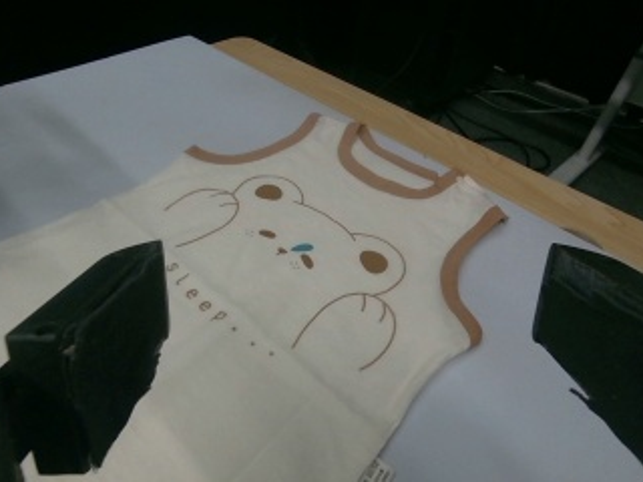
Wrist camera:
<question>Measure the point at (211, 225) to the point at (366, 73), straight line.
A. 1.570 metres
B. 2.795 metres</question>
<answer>A</answer>
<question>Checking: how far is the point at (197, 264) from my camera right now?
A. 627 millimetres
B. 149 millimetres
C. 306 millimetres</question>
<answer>C</answer>
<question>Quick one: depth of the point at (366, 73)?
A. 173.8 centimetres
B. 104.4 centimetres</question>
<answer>A</answer>
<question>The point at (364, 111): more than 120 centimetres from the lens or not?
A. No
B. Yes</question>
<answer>A</answer>
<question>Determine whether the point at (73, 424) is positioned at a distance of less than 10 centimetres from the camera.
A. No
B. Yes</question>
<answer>B</answer>
